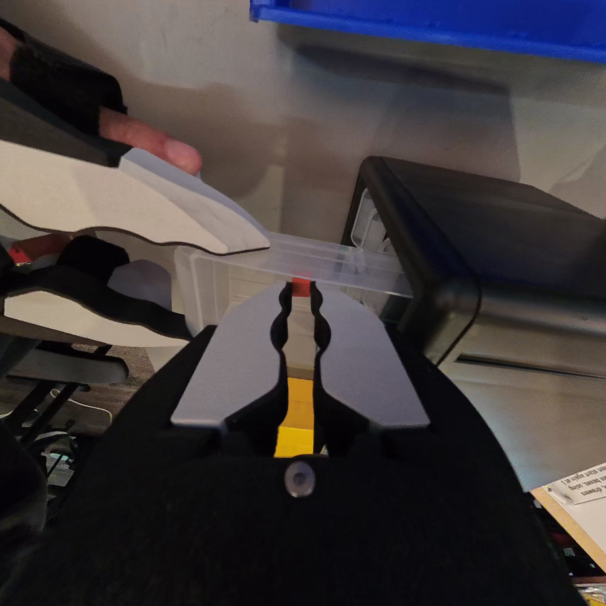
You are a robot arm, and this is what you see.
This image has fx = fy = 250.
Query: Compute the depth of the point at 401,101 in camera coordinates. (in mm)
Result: ~217 mm
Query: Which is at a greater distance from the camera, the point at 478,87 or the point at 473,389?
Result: the point at 478,87
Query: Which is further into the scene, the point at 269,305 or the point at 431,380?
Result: the point at 269,305
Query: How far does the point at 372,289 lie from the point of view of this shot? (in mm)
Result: ~104 mm
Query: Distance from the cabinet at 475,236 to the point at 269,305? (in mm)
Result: ~98 mm
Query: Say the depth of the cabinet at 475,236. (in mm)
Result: ~115 mm
